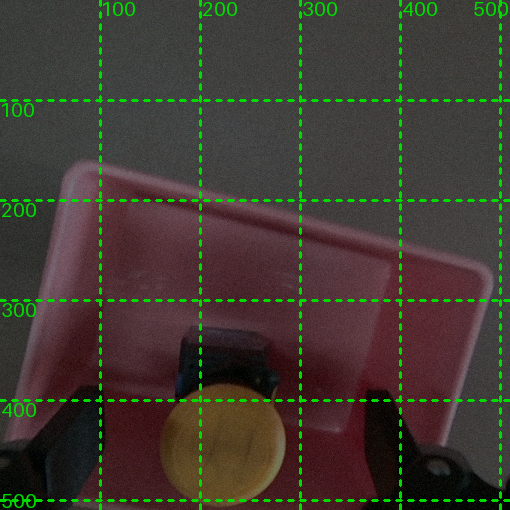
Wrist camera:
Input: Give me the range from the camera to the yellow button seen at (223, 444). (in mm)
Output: 144 millimetres
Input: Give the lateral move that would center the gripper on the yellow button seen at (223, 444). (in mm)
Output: Left 4 millimetres
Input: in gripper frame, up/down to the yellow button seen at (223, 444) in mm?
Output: Down 3 millimetres
